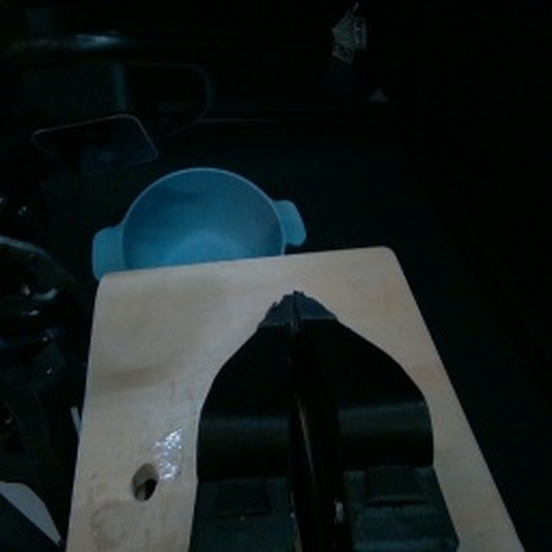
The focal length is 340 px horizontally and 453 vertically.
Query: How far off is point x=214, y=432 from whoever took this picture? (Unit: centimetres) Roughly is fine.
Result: About 7 cm.
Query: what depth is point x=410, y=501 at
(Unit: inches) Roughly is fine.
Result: 3 in.
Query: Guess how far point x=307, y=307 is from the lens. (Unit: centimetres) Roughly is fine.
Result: Estimated at 12 cm.
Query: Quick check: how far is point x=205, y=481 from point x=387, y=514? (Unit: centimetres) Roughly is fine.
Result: approx 4 cm
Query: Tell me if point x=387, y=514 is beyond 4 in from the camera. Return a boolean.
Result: False
